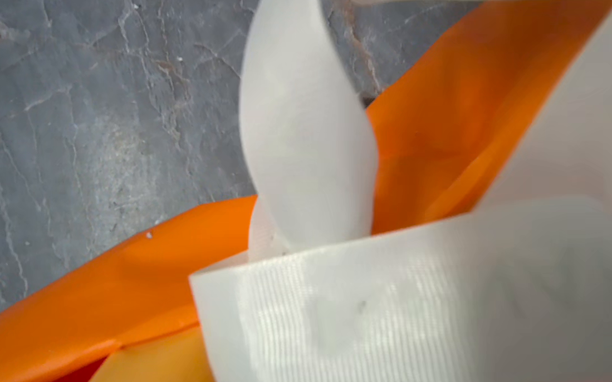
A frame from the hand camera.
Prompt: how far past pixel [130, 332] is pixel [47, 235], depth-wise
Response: approximately 7.3 cm

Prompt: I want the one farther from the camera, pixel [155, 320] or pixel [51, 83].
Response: pixel [51, 83]

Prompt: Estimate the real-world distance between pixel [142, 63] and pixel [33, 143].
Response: approximately 6.0 cm

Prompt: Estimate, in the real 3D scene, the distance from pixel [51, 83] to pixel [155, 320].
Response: approximately 13.9 cm

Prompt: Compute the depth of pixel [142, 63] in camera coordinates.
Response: approximately 17.6 cm

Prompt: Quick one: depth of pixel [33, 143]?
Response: approximately 17.1 cm

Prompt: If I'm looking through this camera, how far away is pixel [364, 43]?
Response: approximately 17.6 cm

